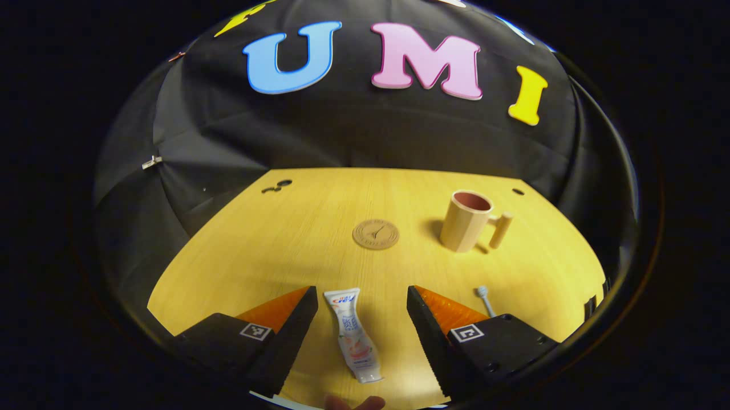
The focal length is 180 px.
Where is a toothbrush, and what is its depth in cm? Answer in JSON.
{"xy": [482, 288], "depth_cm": 22.4}
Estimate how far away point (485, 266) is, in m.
0.28
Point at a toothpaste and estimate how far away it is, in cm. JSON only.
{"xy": [356, 335], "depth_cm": 17.3}
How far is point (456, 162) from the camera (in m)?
0.59
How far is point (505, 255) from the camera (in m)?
0.29
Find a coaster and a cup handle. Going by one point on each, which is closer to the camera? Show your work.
Coaster: pixel (376, 235), depth: about 36.2 cm
Cup handle: pixel (503, 221), depth: about 25.0 cm
Comparison: 25.0 < 36.2
Answer: cup handle
